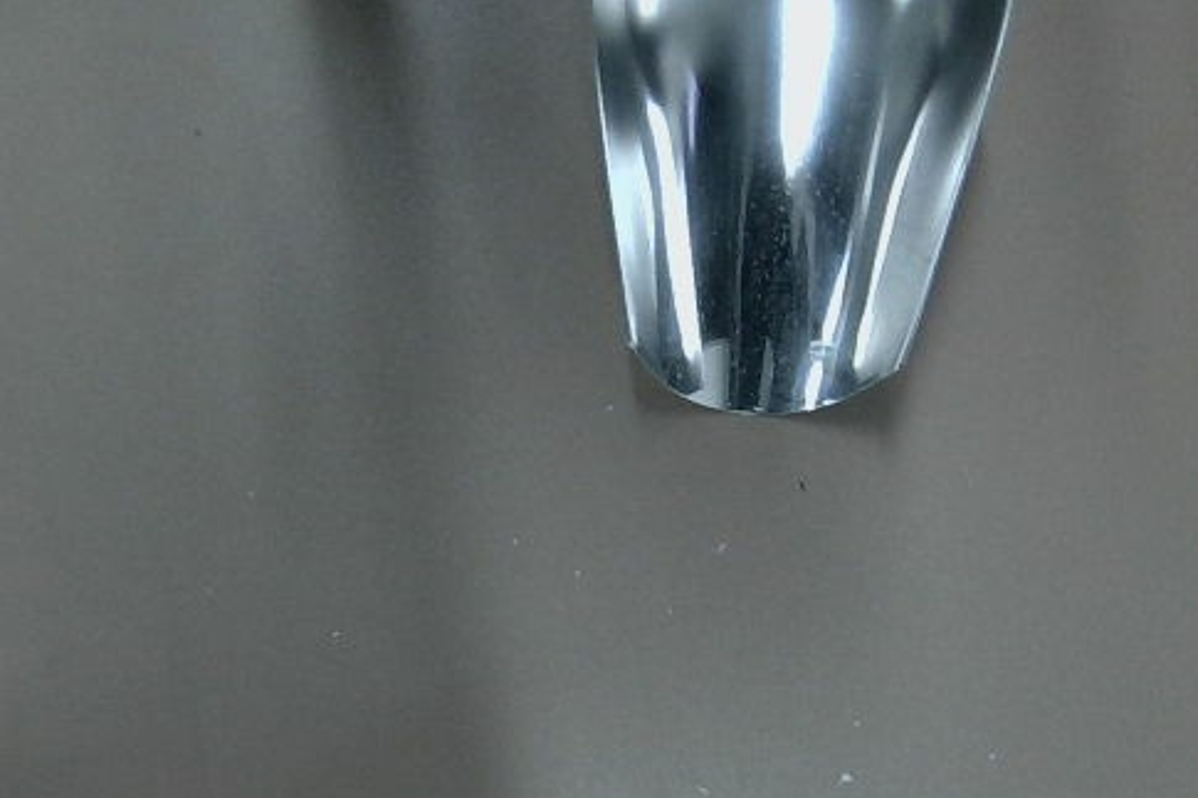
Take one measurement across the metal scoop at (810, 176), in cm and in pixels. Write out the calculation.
Physical span ≈ 8.6 cm
Edges: (606, 176), (964, 176)
Span in pixels = 964 - 606 = 358 px
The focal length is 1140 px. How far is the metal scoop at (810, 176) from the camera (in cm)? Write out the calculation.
Distance from the camera = focal length × physical span / span in pixels = 1140 × 8.6 / 358 = 27.4 cm
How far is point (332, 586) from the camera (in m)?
0.308
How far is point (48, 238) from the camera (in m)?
0.305
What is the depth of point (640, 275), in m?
0.283
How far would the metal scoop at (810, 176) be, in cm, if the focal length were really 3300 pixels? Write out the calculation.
Distance from the camera = focal length × physical span / span in pixels = 3300 × 8.6 / 358 = 79.3 cm
